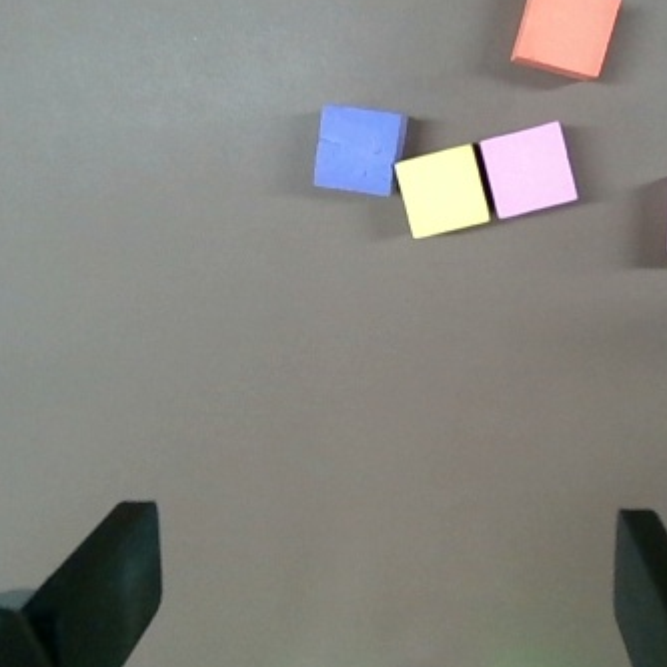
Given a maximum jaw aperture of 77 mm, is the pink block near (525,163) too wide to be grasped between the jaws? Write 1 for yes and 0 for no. 0
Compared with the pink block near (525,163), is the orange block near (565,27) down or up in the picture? Up.
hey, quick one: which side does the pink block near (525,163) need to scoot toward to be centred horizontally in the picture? Left.
